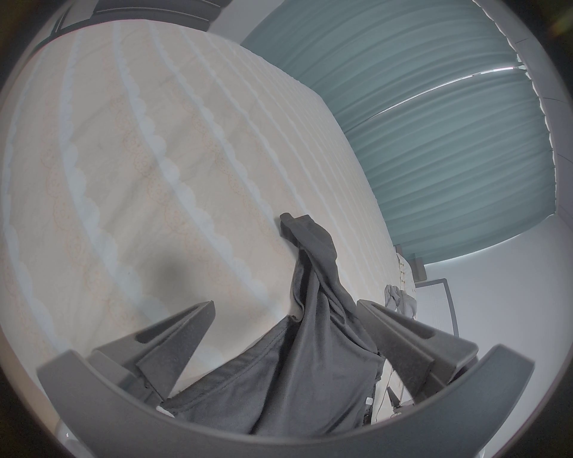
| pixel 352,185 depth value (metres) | 0.575 |
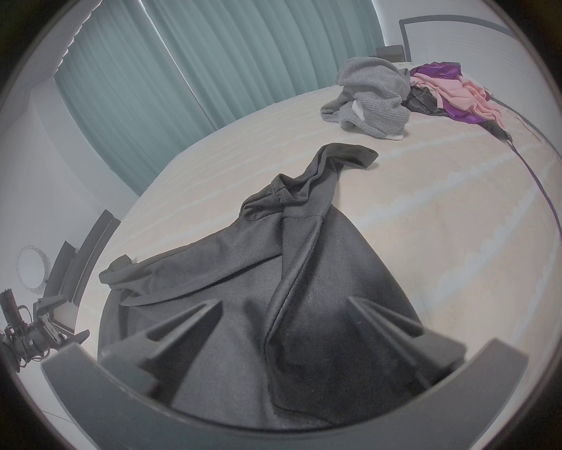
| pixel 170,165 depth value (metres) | 0.833 |
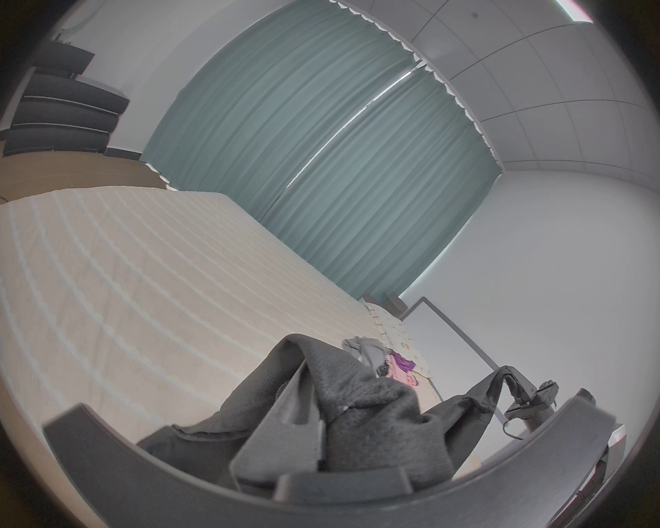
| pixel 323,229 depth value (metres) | 1.693 |
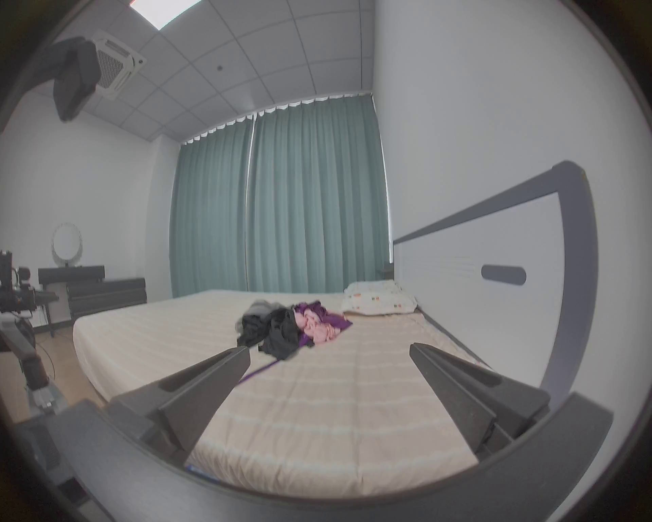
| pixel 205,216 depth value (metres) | 2.213 |
